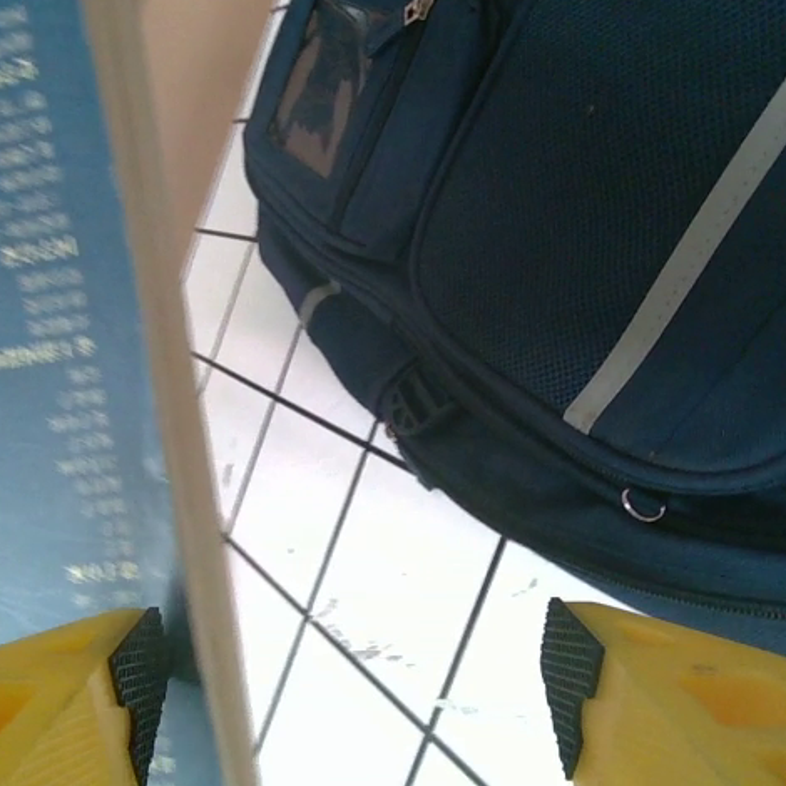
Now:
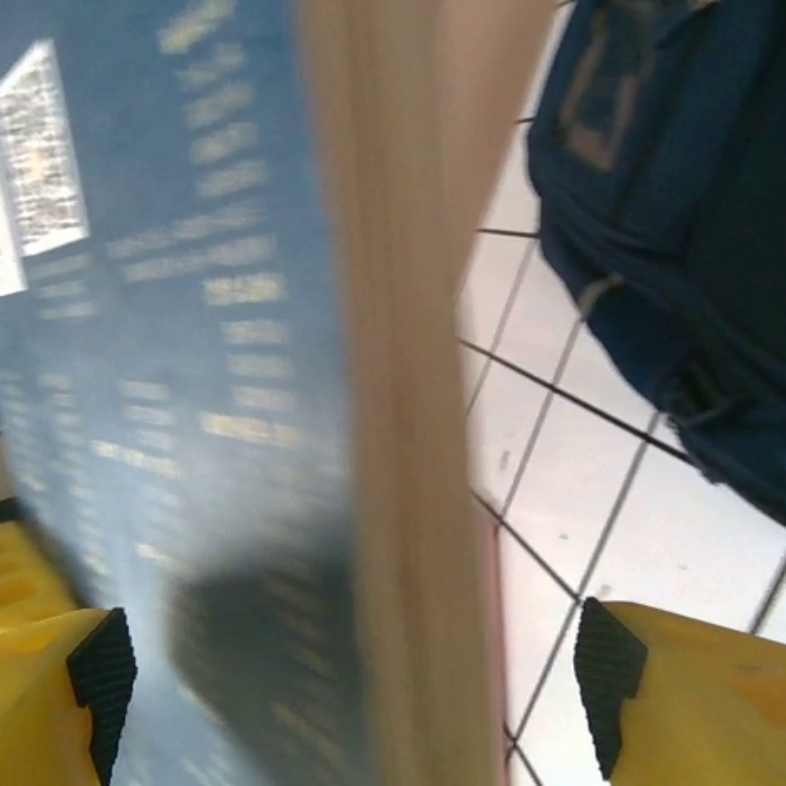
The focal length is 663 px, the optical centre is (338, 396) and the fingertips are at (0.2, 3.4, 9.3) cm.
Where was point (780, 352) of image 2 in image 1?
[492, 364]
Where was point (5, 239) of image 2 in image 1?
out of view
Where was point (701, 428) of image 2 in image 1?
[419, 438]
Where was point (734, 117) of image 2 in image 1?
[447, 133]
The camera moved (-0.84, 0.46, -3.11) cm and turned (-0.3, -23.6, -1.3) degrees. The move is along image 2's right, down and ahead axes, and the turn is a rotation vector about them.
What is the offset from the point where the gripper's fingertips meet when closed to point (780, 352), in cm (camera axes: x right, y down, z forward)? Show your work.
Same point in image 1: (492, 364)
Lens distortion: too large to triangulate
Estimated depth ~ 22.1 cm
Right of the camera ~ 14.9 cm
Down from the camera ~ -1.5 cm
Offset = (right, down, depth) - fingertips = (14.9, -1.5, 22.1) - (0.2, 3.4, 9.3) = (14.7, -4.9, 12.8) cm
Between the fingers? no
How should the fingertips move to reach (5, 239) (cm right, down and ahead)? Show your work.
Same point in image 1: out of view, so can't triangulate
Estimated depth ~ 12.1 cm
Right of the camera = (x - centre x) * depth / focal length = (5 - 338) * 12.1 / 663 = -6.1 cm
Down from the camera = (y - centre y) * depth / focal length = (239 - 396) * 12.1 / 663 = -2.9 cm
Offset = (right, down, depth) - fingertips = (-6.1, -2.9, 12.1) - (0.2, 3.4, 9.3) = (-6.3, -6.3, 2.8) cm
Between the fingers? no
